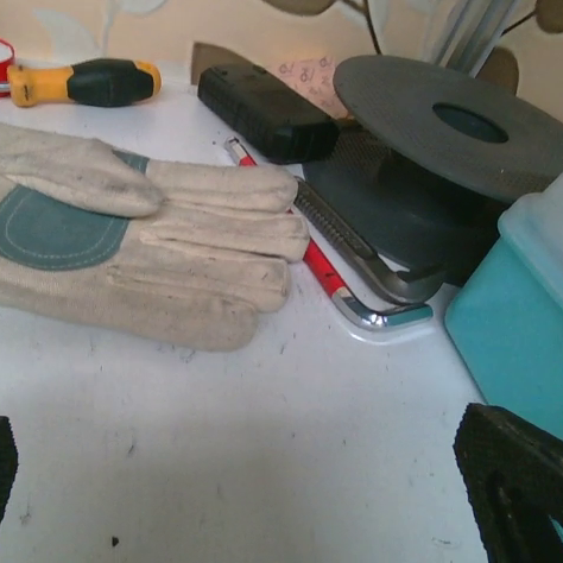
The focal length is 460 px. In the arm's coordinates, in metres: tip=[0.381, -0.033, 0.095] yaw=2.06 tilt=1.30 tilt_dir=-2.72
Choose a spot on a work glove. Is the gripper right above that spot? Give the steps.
Work glove: at (49, 231)
Spot straight below the gripper: (166, 559)
Gap right in the picture: about -0.076 m
Gap up in the picture: about 0.136 m
Picture right, in the arm's axes = (cos(yaw), sin(yaw)) = (cos(2.06), sin(2.06)) = (-0.470, 0.883)
Picture up, in the arm's axes = (-sin(yaw), cos(yaw)) = (-0.883, -0.470)
Move = gap right * picture right + gap up * picture up = -0.076 * (-0.470, 0.883) + 0.136 * (-0.883, -0.470) = (-0.084, -0.131) m
Goal = tip + move = (0.381, -0.033) + (-0.084, -0.131) = (0.297, -0.164) m
Distance to move = sqrt((-0.084)^2 + (-0.131)^2) = 0.156 m
Lined up (within 0.02 m)? 0.156 >= 0.02, so no
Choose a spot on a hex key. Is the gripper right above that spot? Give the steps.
Hex key: at (371, 278)
Spot straight below the gripper: (166, 559)
Gap right in the picture: about 0.098 m
Gap up in the picture: about 0.144 m
Picture right, in the arm's axes = (cos(yaw), sin(yaw)) = (cos(2.06), sin(2.06)) = (-0.470, 0.883)
Picture up, in the arm's axes = (-sin(yaw), cos(yaw)) = (-0.883, -0.470)
Move = gap right * picture right + gap up * picture up = 0.098 * (-0.470, 0.883) + 0.144 * (-0.883, -0.470) = (-0.173, 0.019) m
Goal = tip + move = (0.381, -0.033) + (-0.173, 0.019) = (0.208, -0.014) m
Distance to move = sqrt((-0.173)^2 + 0.019^2) = 0.174 m
Lined up (within 0.02 m)? 0.174 >= 0.02, so no
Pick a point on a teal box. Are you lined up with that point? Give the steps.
Teal box: at (548, 314)
Spot straight below the gripper: (166, 559)
Gap right in the picture: about 0.146 m
Gap up in the picture: about 0.087 m
Picture right, in the arm's axes = (cos(yaw), sin(yaw)) = (cos(2.06), sin(2.06)) = (-0.470, 0.883)
Picture up, in the arm's axes = (-sin(yaw), cos(yaw)) = (-0.883, -0.470)
Move = gap right * picture right + gap up * picture up = 0.146 * (-0.470, 0.883) + 0.087 * (-0.883, -0.470) = (-0.145, 0.088) m
Goal = tip + move = (0.381, -0.033) + (-0.145, 0.088) = (0.236, 0.055) m
Distance to move = sqrt((-0.145)^2 + 0.088^2) = 0.170 m
Lined up (within 0.02 m)? 0.170 >= 0.02, so no
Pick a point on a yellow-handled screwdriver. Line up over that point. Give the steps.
Yellow-handled screwdriver: at (74, 83)
Spot straight below the gripper: (166, 559)
Gap right in the picture: about -0.101 m
Gap up in the picture: about 0.283 m
Picture right, in the arm's axes = (cos(yaw), sin(yaw)) = (cos(2.06), sin(2.06)) = (-0.470, 0.883)
Picture up, in the arm's axes = (-sin(yaw), cos(yaw)) = (-0.883, -0.470)
Move = gap right * picture right + gap up * picture up = -0.101 * (-0.470, 0.883) + 0.283 * (-0.883, -0.470) = (-0.202, -0.222) m
Goal = tip + move = (0.381, -0.033) + (-0.202, -0.222) = (0.179, -0.255) m
Distance to move = sqrt((-0.202)^2 + (-0.222)^2) = 0.300 m
Lined up to begin with (within 0.02 m)? 0.300 >= 0.02, so no
